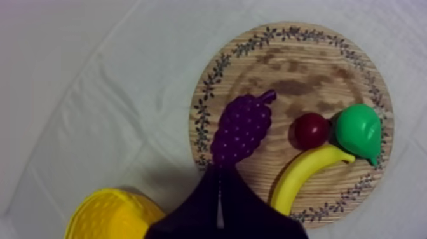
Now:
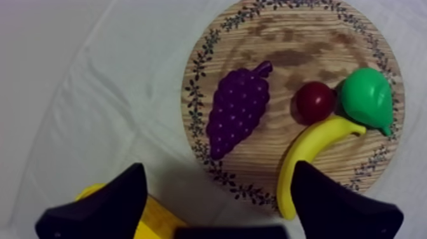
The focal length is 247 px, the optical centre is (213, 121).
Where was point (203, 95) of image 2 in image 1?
[210, 114]
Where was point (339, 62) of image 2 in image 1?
[337, 95]
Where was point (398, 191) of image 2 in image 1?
[379, 215]
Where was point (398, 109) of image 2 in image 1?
[386, 142]
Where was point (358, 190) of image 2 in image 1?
[342, 211]
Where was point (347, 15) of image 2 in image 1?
[349, 52]
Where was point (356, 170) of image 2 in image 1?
[342, 193]
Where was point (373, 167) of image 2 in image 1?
[358, 192]
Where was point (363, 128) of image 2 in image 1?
[353, 157]
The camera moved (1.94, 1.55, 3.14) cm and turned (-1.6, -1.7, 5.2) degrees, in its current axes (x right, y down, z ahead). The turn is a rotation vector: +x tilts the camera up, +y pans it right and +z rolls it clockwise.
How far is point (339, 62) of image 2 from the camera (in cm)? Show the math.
Same point in image 1: (337, 95)
Lens distortion: too large to triangulate
Estimated depth ≈ 31.2 cm
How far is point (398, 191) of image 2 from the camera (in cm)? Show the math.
Same point in image 1: (379, 215)
Lens distortion: too large to triangulate
Estimated depth ≈ 27.5 cm
